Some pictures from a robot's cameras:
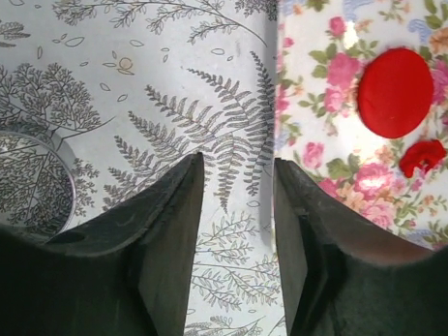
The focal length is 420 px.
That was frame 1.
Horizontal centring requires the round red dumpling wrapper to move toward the left.
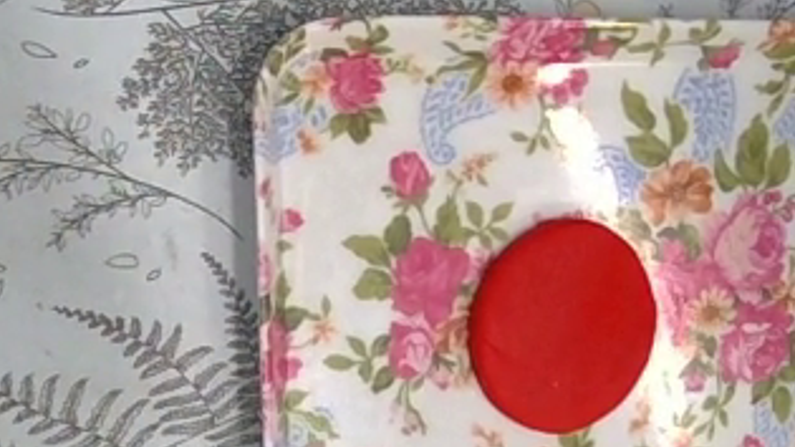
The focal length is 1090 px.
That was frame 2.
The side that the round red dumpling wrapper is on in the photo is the right.
